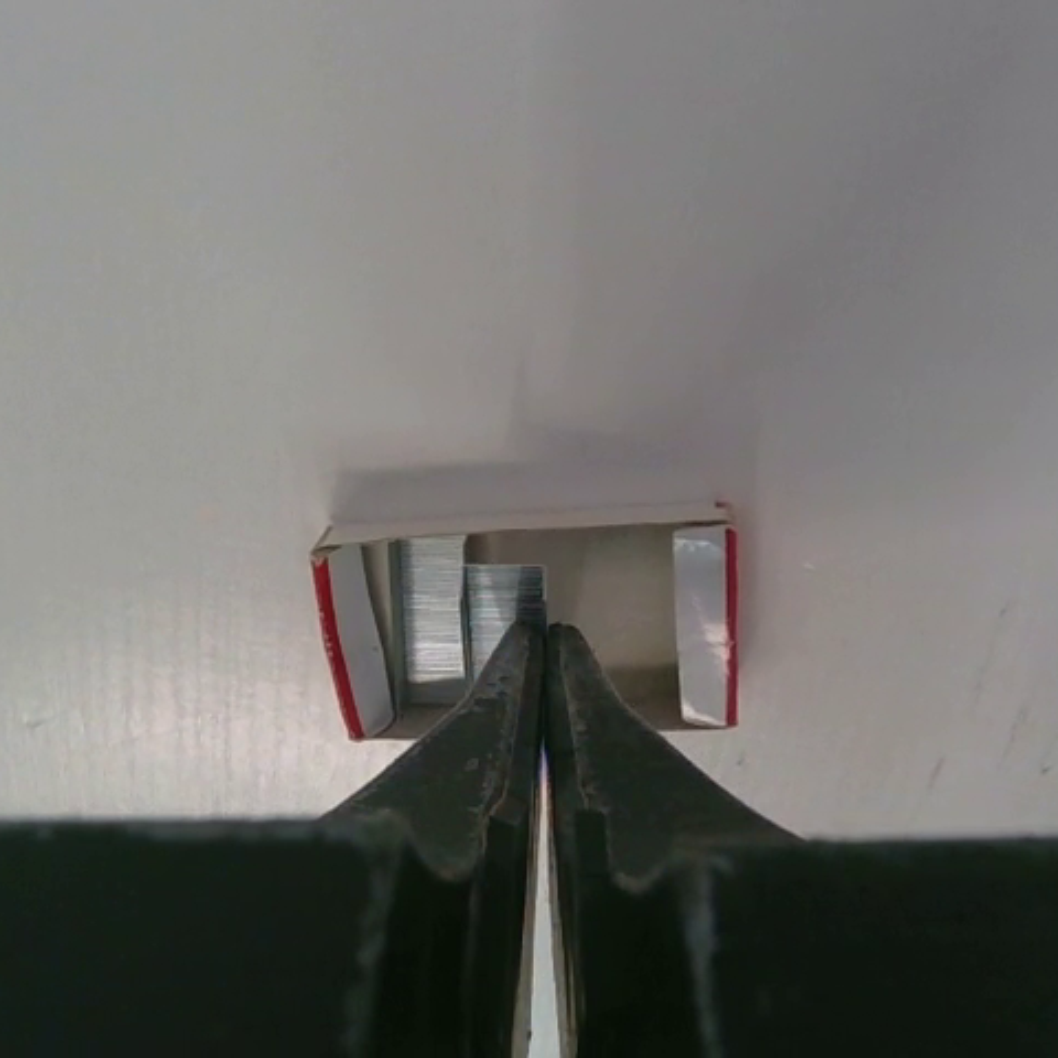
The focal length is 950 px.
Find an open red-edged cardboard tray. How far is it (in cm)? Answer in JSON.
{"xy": [704, 629], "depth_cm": 15.3}
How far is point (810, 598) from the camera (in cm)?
16.0
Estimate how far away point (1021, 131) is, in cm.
13.0
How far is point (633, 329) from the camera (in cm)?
14.5
